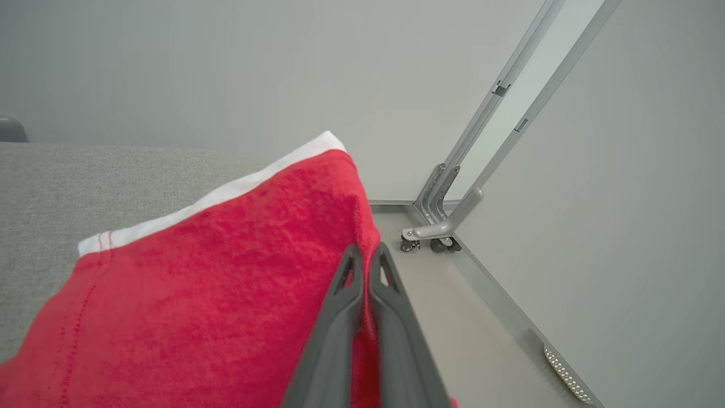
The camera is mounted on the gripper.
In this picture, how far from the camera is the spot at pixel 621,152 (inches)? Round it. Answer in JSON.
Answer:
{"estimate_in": 18}
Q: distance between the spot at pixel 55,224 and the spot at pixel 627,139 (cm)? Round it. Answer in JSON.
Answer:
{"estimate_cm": 70}
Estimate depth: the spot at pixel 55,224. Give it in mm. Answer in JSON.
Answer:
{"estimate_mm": 173}
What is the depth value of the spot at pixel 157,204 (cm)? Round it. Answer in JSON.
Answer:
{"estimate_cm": 21}
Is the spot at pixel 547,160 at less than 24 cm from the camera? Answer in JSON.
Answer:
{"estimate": false}
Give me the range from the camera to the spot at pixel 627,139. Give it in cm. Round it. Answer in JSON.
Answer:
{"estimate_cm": 44}
